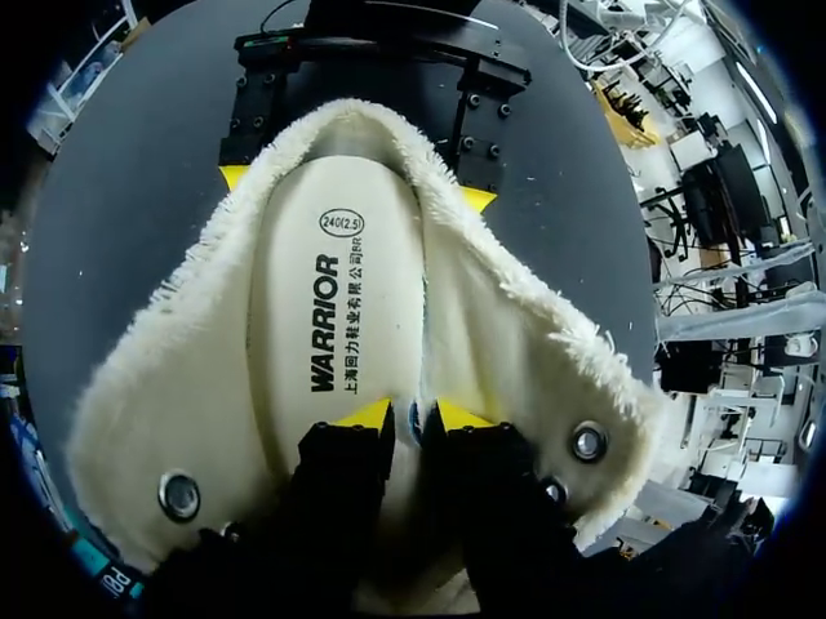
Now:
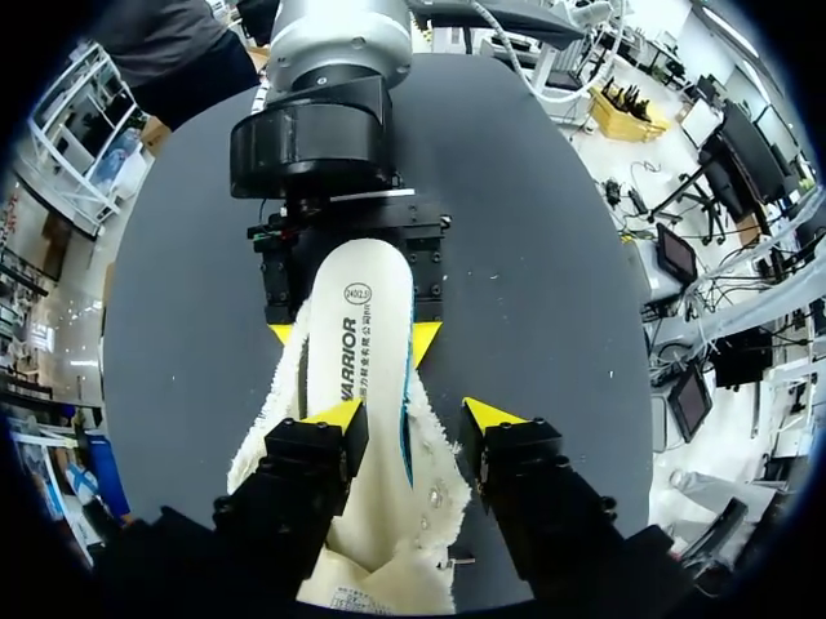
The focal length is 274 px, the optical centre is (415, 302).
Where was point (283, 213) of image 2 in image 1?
[297, 26]
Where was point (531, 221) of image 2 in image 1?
[565, 144]
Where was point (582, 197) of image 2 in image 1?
[608, 147]
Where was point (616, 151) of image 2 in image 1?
hidden
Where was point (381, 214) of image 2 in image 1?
[453, 34]
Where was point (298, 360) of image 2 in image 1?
[262, 194]
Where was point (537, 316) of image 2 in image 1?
[572, 239]
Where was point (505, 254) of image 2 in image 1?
[542, 163]
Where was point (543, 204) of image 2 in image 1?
[576, 135]
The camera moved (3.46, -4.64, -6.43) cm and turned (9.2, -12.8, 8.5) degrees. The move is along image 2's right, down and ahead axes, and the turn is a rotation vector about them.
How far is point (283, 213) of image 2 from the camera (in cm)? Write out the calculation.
Match in image 1: (297, 26)
Lens distortion: too large to triangulate
Estimated depth ~ 16.2 cm
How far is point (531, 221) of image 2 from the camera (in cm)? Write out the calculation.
Match in image 1: (565, 144)
Lens distortion: too large to triangulate
Estimated depth ~ 22.2 cm
